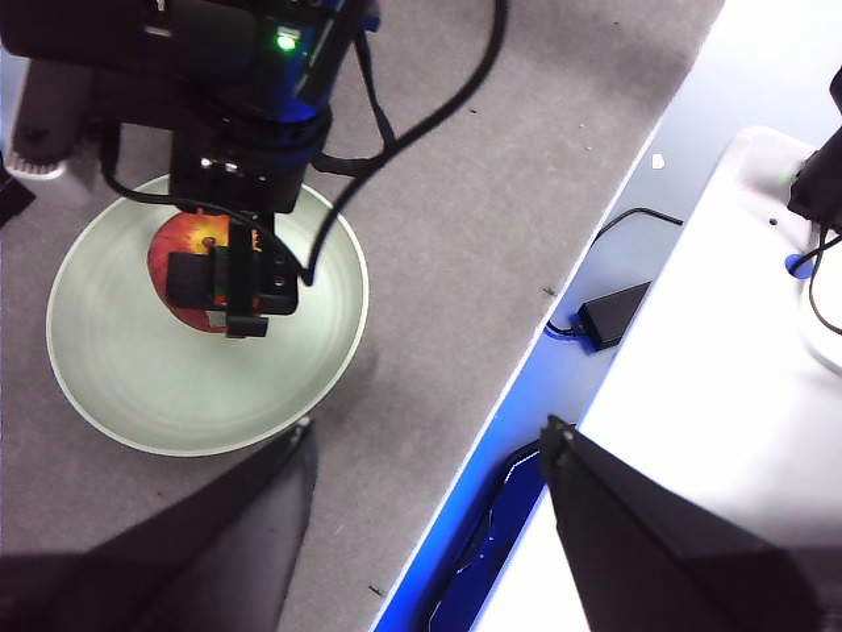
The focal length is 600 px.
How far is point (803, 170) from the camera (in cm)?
42.9
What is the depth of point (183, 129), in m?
0.25
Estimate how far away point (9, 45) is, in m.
0.20
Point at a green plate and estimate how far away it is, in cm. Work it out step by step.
Position in the image: (130, 382)
Edges: (46, 318), (356, 346)
Size in the image = √((356 - 46)² + (346 - 318)²) = 311 px
True size ≈ 19.3 cm
Distance = focal length × true size / size in the image = 600 × 19.3 / 311 = 37.2 cm
